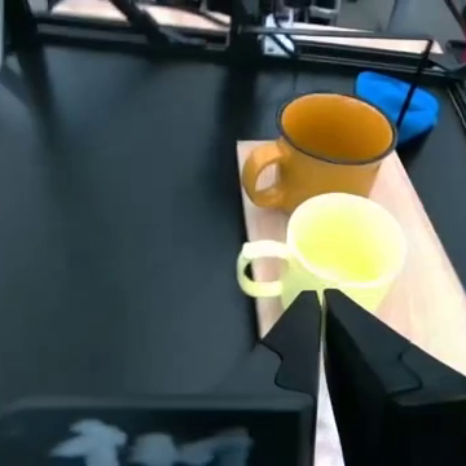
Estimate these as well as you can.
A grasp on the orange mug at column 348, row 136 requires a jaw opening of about 4 in.
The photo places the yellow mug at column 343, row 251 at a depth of 13 in.
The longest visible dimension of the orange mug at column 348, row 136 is 5 in.
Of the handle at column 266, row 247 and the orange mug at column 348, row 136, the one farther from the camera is the orange mug.
